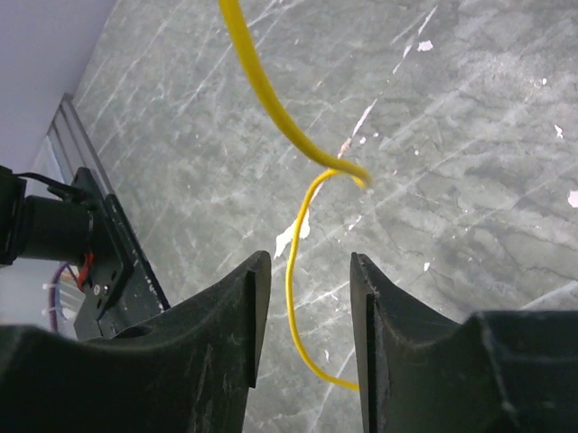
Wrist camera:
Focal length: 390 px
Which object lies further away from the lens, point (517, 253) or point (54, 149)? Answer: Point (54, 149).
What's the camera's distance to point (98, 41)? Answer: 58.1 cm.
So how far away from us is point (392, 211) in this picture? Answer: 20.1 cm.
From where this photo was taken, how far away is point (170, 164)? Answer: 37.0 cm.
